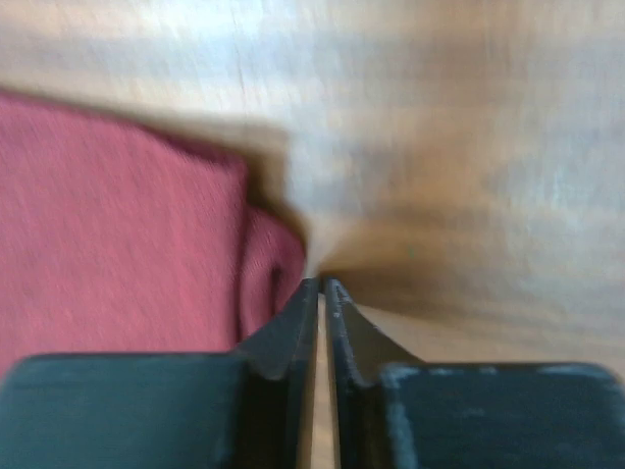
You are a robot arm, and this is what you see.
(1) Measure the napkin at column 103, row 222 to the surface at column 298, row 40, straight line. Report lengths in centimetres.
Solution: 11.5 cm
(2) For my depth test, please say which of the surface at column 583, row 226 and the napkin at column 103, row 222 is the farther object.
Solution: the napkin at column 103, row 222
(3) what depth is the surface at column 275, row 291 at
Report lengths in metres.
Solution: 0.154 m
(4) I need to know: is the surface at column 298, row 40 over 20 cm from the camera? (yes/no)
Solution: no
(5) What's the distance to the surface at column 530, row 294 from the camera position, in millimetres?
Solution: 127 mm
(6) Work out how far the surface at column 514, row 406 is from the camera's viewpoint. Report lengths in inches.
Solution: 1.2 in
